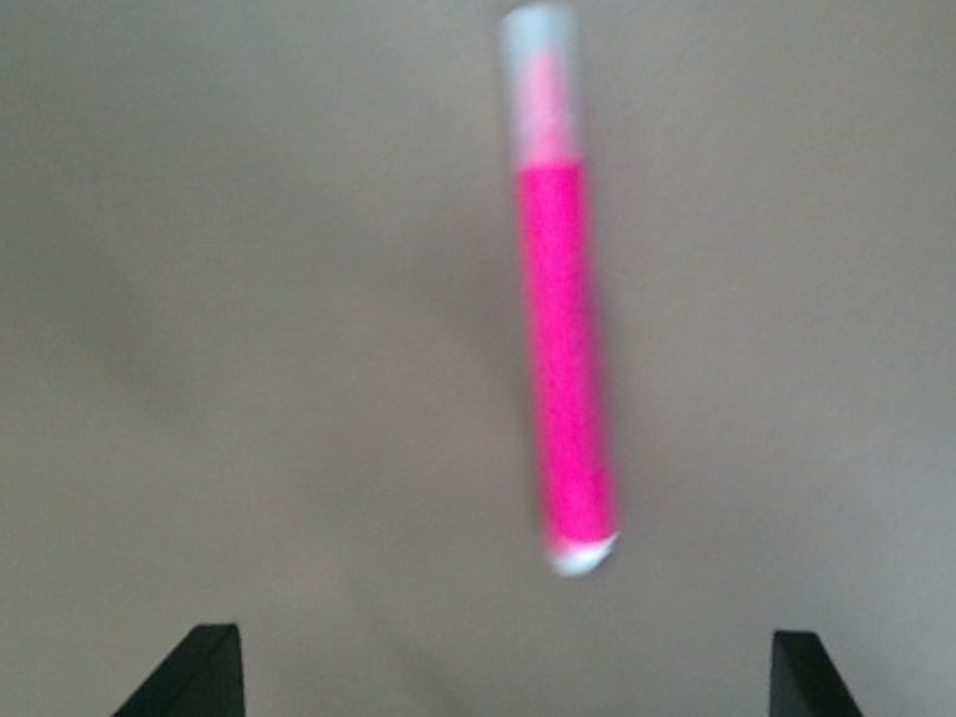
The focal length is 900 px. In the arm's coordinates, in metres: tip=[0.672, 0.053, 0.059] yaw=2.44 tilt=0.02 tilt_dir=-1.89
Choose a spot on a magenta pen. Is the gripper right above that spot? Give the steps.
Magenta pen: pixel (558, 358)
Going straight down, the gripper lands at: (529, 543)
Gap right in the picture ≈ 0.008 m
Gap up in the picture ≈ 0.048 m
Picture right, in the arm's axes = (cos(yaw), sin(yaw)) = (cos(2.44), sin(2.44)) = (-0.764, 0.645)
Picture up, in the arm's axes = (-sin(yaw), cos(yaw)) = (-0.645, -0.764)
Move = gap right × picture right + gap up × picture up = 0.008 × (-0.764, 0.645) + 0.048 × (-0.645, -0.764) = (-0.037, -0.032) m
Target = tip + move = (0.672, 0.053) + (-0.037, -0.032) = (0.635, 0.021) m
Distance to move = √((-0.037)² + (-0.032)²) = 0.049 m
Lined up (within 0.02 m)? 0.049 ≥ 0.02, so no
